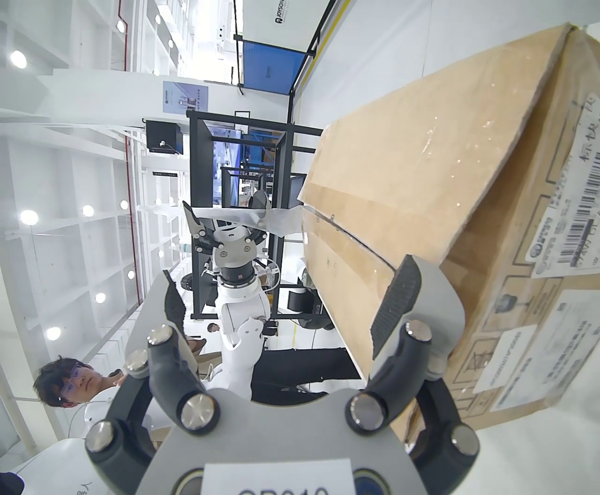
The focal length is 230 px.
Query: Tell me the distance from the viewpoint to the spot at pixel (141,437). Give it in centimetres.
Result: 6.7 centimetres or so.
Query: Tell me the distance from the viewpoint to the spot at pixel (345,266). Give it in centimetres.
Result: 20.4 centimetres or so.
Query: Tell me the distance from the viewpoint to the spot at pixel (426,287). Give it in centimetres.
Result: 8.0 centimetres or so.
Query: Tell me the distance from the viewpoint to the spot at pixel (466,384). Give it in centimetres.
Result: 13.0 centimetres or so.
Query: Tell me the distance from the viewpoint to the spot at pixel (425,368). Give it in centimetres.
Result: 6.6 centimetres or so.
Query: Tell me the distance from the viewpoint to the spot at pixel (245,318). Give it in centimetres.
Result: 43.1 centimetres or so.
